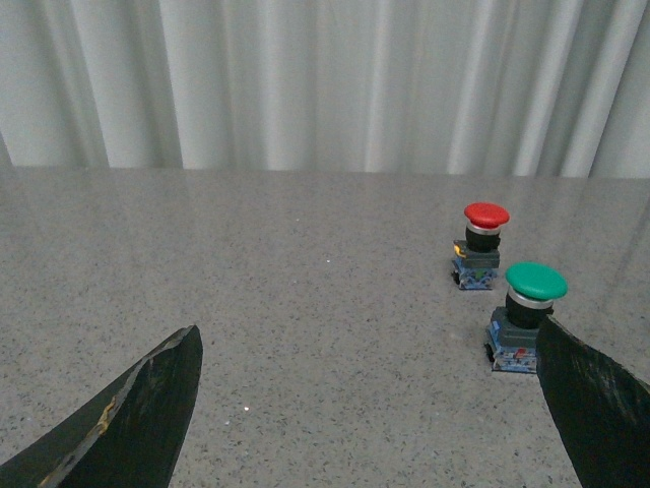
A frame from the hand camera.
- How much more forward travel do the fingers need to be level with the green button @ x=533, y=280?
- 14.0 centimeters
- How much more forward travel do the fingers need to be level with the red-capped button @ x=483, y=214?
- 24.5 centimeters
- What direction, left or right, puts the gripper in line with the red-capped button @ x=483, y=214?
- right
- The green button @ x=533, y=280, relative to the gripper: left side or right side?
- right
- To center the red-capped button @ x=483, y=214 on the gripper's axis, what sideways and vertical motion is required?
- right by 13.1 centimeters and down by 8.0 centimeters
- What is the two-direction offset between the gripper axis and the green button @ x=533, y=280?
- right by 12.7 centimeters and down by 7.9 centimeters
